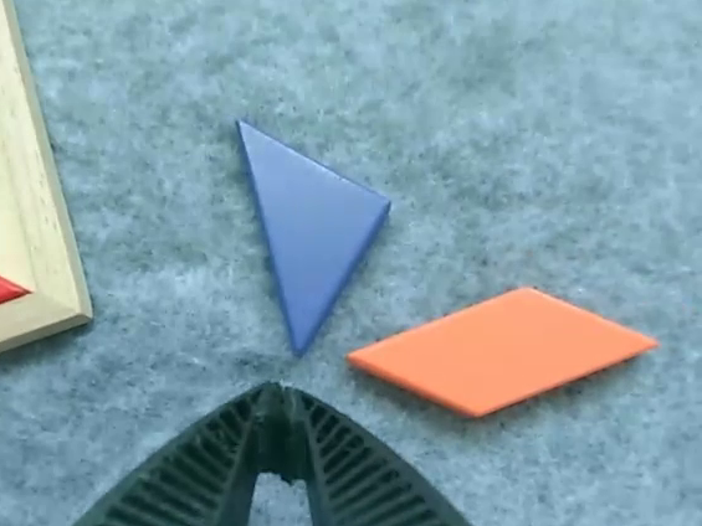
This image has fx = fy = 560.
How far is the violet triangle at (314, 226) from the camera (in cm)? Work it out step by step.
True size ≈ 3.4 cm
Edges: (266, 239), (389, 208)
Size in the image = √((389 - 266)² + (239 - 208)²) = 127 px
Depth = focal length × true size / size in the image = 560 × 3.4 / 127 = 15.0 cm
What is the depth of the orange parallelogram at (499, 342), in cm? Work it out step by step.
True size ≈ 2.7 cm
Edges: (484, 301), (521, 401)
Size in the image = √((521 - 484)² + (401 - 301)²) = 107 px
Depth = focal length × true size / size in the image = 560 × 2.7 / 107 = 14.1 cm
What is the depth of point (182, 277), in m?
0.15
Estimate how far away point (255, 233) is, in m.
0.16
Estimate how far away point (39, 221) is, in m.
0.15
